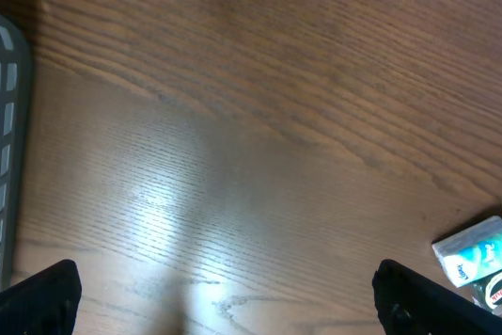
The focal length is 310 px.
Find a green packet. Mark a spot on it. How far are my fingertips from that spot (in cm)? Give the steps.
Where the fingertips would meet: at (220, 278), depth ~ 9.5 cm
Green packet: at (478, 252), depth ~ 32.5 cm
Ahead = object depth - fingertip depth = 32.5 - 9.5 = 23.0 cm
Right of the fingertips ~ 27.5 cm
Down from the fingertips ~ 5.5 cm
Distance = sqrt(ahead**2 + right**2 + down**2) = sqrt(23.0**2 + 27.5**2 + 5.5**2) = 36.3 cm
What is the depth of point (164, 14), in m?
0.268
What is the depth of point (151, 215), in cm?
32.5
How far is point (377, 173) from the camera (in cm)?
32.6
